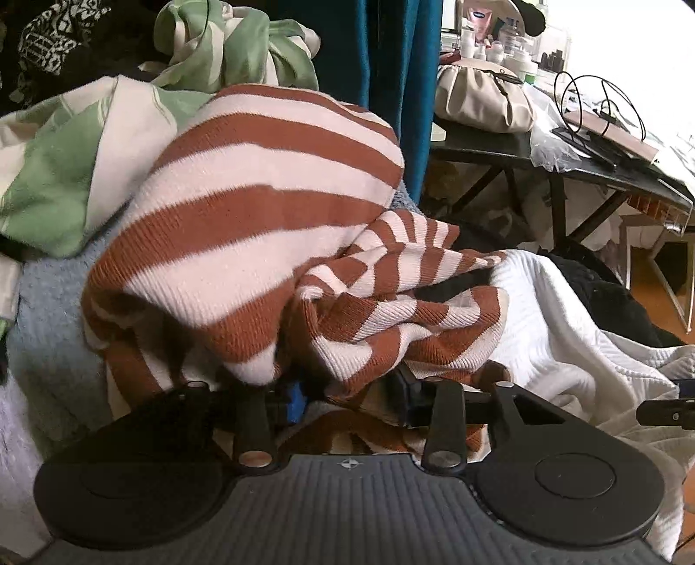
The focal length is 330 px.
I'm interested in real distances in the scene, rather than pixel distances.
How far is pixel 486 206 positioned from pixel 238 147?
45.09 inches

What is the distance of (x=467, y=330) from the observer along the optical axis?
13.0 cm

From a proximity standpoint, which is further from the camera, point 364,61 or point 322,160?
point 364,61

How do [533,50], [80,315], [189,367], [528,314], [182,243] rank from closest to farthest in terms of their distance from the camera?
[182,243] < [189,367] < [80,315] < [528,314] < [533,50]

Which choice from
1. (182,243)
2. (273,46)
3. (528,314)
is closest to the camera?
(182,243)

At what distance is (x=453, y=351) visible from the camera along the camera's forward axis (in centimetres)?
12.3

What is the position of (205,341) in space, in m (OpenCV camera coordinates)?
(-0.039, 0.015, 0.080)

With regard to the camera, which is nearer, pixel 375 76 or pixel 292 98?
pixel 292 98

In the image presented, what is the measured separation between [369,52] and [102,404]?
1.138 feet

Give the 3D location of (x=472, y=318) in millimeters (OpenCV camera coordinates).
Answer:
(53, 14, 130)

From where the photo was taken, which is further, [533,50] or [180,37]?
[533,50]

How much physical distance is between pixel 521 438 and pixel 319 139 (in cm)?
12.7

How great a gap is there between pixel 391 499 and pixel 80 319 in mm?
156

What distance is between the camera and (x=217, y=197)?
0.08 meters

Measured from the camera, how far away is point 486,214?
985mm

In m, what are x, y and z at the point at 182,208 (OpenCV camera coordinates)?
(-0.045, -0.021, 0.076)

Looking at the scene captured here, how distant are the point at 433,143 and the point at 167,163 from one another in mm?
434

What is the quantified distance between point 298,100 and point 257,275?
8.2 centimetres

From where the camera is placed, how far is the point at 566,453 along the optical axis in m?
0.05

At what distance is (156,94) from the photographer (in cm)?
11.2

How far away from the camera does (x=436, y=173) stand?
907mm

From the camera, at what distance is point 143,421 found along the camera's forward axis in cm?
6.3

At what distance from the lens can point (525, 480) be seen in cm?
4.8
